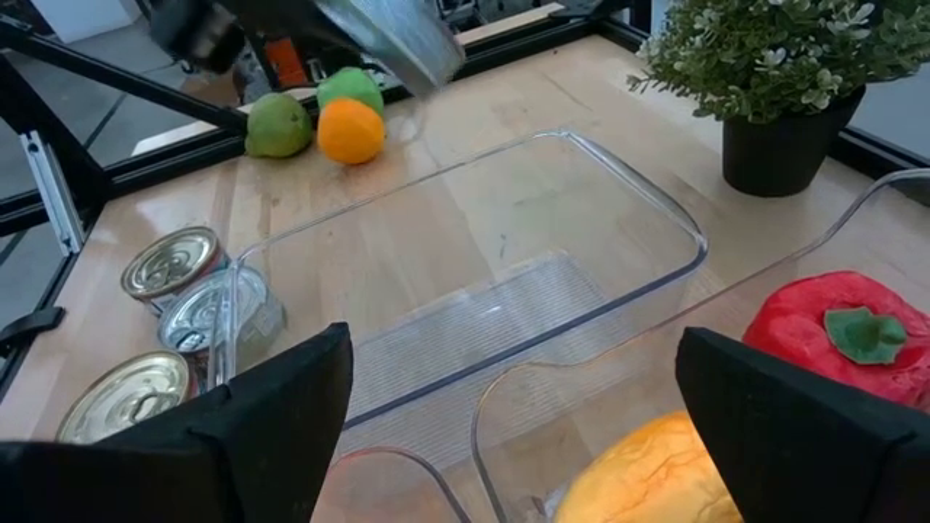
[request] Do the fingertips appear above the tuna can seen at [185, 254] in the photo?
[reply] No.
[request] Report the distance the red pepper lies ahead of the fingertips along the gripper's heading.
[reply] About 8.3 centimetres along the axis.
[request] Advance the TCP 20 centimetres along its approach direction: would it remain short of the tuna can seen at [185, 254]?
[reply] yes
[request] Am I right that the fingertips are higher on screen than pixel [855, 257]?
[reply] No.
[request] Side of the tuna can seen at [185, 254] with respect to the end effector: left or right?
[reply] Should be left.
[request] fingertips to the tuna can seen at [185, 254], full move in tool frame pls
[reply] It's 25.8 centimetres to the left, 8.0 centimetres down and 29.0 centimetres forward.
